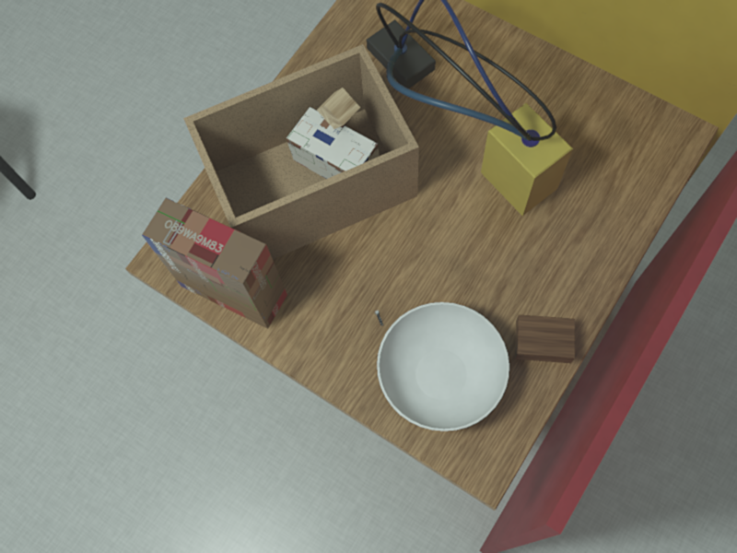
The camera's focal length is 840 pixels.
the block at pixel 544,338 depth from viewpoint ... 1.3 metres.
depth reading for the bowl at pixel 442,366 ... 1.3 metres.
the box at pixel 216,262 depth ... 1.1 metres.
